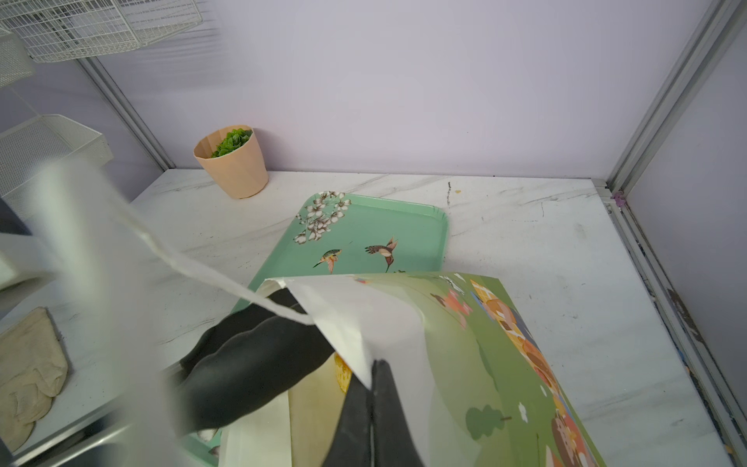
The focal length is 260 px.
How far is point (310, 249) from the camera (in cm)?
50.1
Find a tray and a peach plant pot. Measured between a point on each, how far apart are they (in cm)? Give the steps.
Tray: pixel (374, 221), depth ~ 52.7 cm
Peach plant pot: pixel (237, 171), depth ~ 57.7 cm
Difference across the image ~ 31.9 cm
Depth difference = 57.7 - 52.7 = 5.0 cm
Distance = sqrt(difference across the image**2 + depth difference**2) = sqrt(31.9**2 + 5.0**2) = 32.3 cm
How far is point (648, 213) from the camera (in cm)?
47.3
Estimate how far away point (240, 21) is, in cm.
50.4
